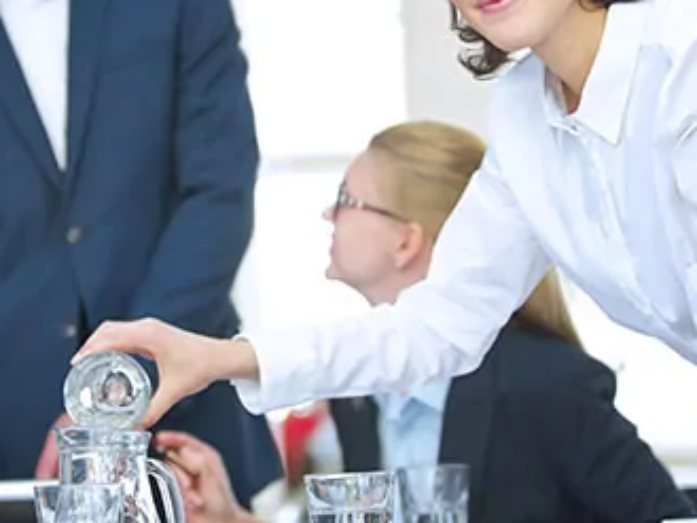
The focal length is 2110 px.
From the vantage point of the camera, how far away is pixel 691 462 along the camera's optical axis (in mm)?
7954

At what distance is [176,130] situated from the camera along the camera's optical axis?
3018mm

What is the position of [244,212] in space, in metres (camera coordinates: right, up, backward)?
(-0.14, 0.07, -2.94)

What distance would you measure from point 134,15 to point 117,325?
123 cm

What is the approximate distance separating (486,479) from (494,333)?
510 mm

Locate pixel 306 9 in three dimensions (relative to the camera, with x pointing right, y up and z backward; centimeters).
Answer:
(-15, 92, -767)

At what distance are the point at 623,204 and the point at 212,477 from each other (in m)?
0.67

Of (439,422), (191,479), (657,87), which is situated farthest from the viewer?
(439,422)

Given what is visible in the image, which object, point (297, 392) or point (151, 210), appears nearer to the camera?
point (297, 392)

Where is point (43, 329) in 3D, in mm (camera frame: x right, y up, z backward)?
(-422, -94, -2918)

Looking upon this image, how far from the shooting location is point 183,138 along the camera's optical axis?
2.99 meters

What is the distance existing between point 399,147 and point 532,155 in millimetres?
906

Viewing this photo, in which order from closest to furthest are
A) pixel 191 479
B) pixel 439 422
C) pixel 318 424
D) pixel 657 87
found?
pixel 657 87 < pixel 191 479 < pixel 439 422 < pixel 318 424

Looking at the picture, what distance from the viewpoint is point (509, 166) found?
1.99 m

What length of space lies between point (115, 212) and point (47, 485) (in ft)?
4.30

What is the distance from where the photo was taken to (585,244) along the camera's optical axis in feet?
6.28

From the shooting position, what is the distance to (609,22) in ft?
6.05

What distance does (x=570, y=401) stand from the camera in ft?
8.53

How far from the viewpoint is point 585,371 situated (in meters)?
2.63

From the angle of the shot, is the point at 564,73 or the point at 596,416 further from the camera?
the point at 596,416

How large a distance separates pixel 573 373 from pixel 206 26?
794mm

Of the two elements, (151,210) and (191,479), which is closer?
(191,479)

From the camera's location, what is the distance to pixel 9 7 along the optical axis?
3070mm
